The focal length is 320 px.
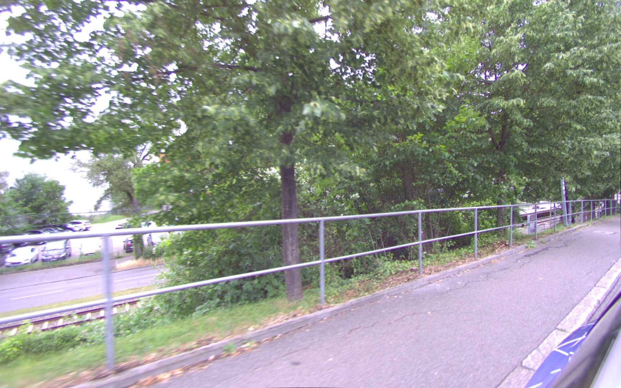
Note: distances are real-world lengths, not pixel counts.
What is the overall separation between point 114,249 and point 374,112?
40.5 metres

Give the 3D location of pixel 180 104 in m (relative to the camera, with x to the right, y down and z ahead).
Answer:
(-1.52, -1.00, 3.87)

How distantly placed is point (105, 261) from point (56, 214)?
22.8 metres

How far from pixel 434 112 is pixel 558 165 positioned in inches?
334

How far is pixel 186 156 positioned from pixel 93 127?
1.09m

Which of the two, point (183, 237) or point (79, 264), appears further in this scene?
point (79, 264)

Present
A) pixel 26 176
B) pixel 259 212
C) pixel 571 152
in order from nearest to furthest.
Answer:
pixel 259 212 < pixel 571 152 < pixel 26 176

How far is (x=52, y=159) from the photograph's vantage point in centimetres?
403

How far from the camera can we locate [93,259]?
3114 centimetres

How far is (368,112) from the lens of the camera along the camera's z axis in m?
3.74

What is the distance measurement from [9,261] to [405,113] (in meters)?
37.4

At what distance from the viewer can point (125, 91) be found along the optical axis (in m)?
3.82

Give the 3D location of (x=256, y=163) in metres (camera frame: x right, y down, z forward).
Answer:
(-0.56, -0.28, 3.55)

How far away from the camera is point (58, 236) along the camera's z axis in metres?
1.97

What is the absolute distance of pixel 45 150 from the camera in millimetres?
3636

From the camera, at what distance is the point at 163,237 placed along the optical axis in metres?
7.84

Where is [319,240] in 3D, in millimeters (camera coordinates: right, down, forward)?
(309, 1182, 7916)

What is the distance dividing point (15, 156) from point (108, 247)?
39921 mm

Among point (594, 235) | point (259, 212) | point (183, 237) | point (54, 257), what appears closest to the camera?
point (183, 237)

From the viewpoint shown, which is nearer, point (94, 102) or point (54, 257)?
point (94, 102)

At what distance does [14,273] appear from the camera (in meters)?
27.8

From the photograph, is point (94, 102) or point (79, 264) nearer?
point (94, 102)

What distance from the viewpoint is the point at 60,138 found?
357 centimetres
